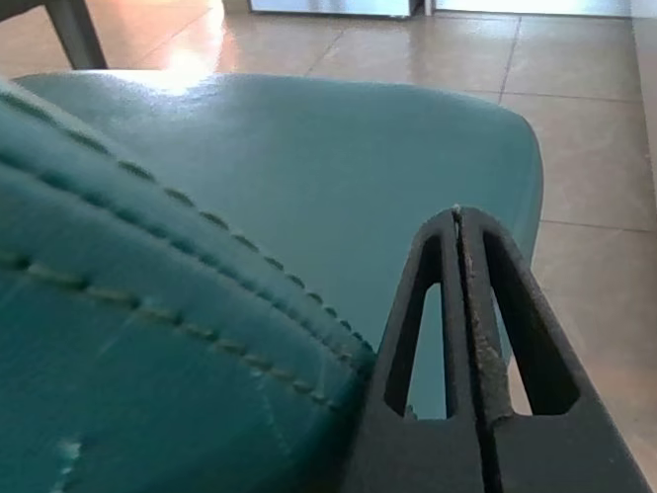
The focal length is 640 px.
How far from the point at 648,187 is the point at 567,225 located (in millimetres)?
256

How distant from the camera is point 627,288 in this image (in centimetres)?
111.4

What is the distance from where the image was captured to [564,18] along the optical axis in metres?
2.214

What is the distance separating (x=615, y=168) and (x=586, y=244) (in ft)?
1.051

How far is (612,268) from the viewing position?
3.820 feet

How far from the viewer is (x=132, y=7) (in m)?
2.688

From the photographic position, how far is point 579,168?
57.32 inches

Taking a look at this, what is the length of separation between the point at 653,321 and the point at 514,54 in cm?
121.2

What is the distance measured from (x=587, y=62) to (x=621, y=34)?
0.956ft

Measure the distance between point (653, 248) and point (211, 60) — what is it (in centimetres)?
155.7

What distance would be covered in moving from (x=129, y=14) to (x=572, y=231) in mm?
2057

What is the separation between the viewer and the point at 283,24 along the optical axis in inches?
93.99

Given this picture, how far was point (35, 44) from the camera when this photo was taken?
2.392 m

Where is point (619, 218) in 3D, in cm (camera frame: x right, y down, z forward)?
(62.6, -6.0, 128.6)

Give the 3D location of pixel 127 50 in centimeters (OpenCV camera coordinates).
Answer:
(-68.9, -68.6, 231.6)

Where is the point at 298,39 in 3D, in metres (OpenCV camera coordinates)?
(-0.093, -0.731, 2.259)

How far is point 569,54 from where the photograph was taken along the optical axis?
1964mm

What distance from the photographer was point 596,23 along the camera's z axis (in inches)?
85.06
